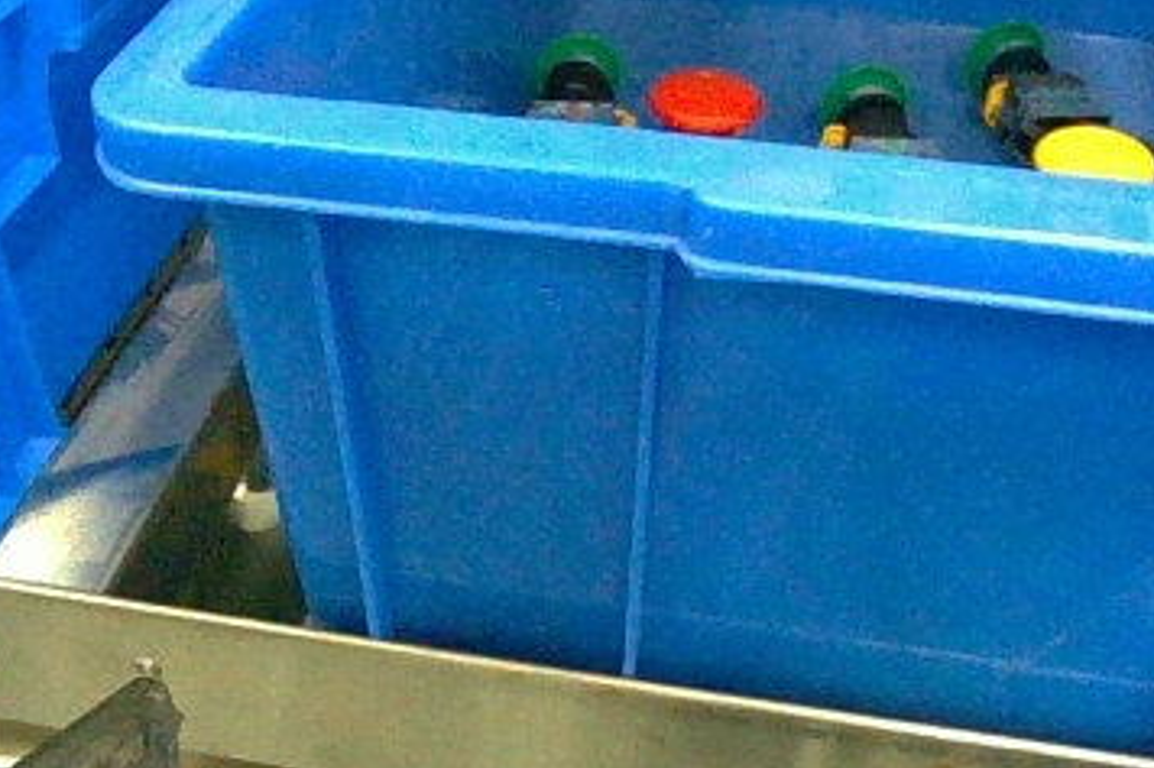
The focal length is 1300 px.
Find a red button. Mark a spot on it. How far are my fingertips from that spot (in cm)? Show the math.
Where the fingertips would meet: pixel (697, 727), depth ~ 10.2 cm
Red button: pixel (705, 98), depth ~ 54.3 cm
Forward = object depth - fingertip depth = 54.3 - 10.2 = 44.1 cm
Right of the fingertips ~ 4.2 cm
Down from the fingertips ~ -17.1 cm
Straight-line distance = sqrt(forward**2 + right**2 + down**2) = sqrt(44.1**2 + 4.2**2 + (-17.1)**2) = 47.5 cm
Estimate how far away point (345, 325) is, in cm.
26.4
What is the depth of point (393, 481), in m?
0.30
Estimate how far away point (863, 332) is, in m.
0.24
